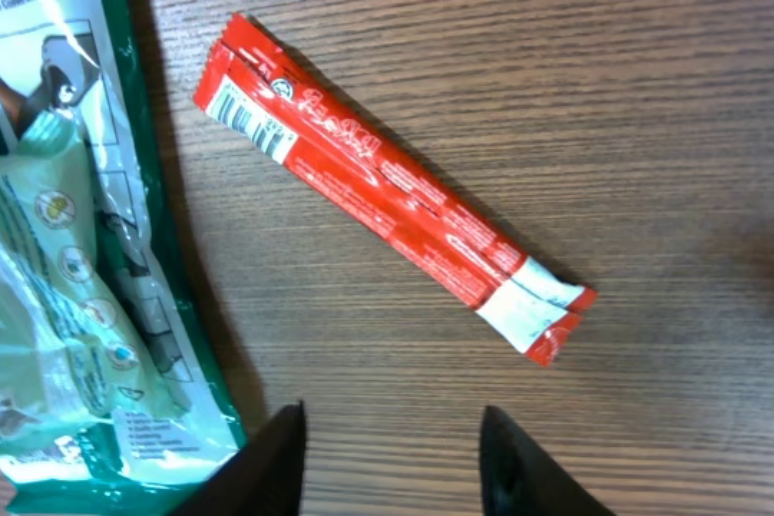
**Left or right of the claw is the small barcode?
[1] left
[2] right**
1

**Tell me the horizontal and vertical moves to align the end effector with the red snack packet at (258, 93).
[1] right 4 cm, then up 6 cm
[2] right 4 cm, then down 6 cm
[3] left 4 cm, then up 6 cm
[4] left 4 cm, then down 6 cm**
3

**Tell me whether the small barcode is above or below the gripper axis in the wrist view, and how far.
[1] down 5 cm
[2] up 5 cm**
2

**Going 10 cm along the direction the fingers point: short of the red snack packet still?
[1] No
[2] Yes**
1

